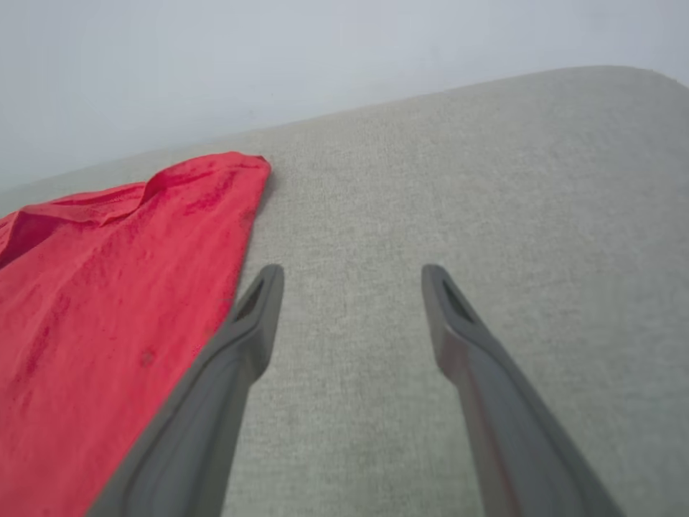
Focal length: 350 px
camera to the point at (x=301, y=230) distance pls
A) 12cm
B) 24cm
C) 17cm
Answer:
B) 24cm
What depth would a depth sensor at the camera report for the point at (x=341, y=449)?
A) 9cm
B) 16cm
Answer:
B) 16cm
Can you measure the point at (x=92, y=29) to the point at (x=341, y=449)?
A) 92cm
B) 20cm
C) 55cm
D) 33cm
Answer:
C) 55cm
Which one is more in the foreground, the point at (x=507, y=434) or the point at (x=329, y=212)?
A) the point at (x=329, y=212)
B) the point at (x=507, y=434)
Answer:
B) the point at (x=507, y=434)
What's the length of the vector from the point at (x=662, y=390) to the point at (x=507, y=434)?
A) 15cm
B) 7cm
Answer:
A) 15cm
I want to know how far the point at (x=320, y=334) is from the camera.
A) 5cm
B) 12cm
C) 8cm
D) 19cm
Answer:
D) 19cm
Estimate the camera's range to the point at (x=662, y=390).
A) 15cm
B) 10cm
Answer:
A) 15cm
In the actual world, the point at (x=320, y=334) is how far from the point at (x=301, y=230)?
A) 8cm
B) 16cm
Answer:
A) 8cm
